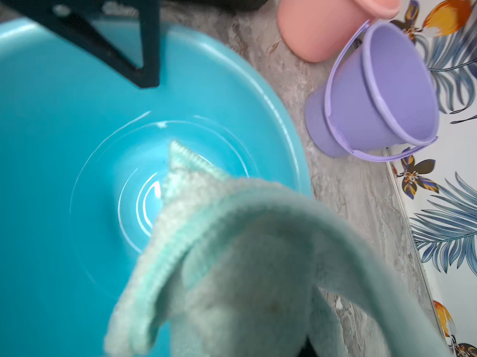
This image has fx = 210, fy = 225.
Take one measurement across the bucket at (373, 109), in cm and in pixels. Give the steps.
Real span ≈ 22.6 cm
Edges: (346, 154), (418, 54)
Span in the image = √((418 - 346)² + (154 - 54)²) = 123 px
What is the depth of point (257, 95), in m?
0.159
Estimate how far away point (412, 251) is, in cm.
59.1
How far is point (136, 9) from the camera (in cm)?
10.5
